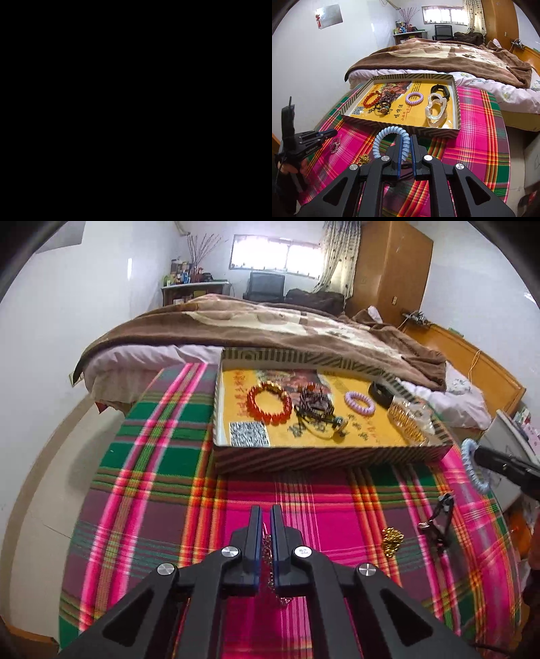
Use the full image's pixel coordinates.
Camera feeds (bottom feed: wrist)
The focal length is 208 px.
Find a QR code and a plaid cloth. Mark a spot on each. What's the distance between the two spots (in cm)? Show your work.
QR code: pixel (248, 433), depth ≈ 21.5 cm
Plaid cloth: pixel (151, 476), depth ≈ 16.4 cm
Gap in the image plane ≈ 9.4 cm
Depth gap = 21.5 − 16.4 = 5.1 cm
Distance = √(gap in the image plane² + depth gap²) = √(9.4² + 5.1²) = 10.7 cm
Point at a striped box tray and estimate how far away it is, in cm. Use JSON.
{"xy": [303, 458], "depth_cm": 17.4}
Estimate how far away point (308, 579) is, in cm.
6.3
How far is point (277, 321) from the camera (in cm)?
84.0
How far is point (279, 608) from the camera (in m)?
0.109
